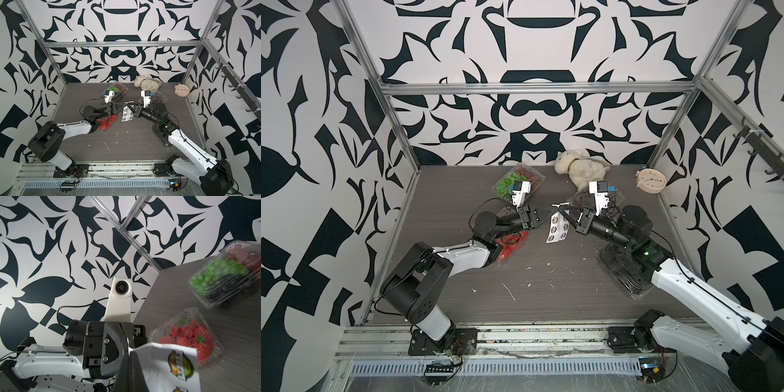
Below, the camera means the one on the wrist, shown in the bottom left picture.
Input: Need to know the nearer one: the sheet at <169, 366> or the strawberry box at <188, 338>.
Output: sheet
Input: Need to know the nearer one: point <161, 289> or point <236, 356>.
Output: point <236, 356>
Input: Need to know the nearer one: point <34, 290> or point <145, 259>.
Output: point <34, 290>
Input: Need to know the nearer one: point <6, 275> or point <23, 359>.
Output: point <23, 359>
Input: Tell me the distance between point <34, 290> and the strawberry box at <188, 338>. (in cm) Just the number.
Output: 73.7
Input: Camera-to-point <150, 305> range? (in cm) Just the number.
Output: 69.9
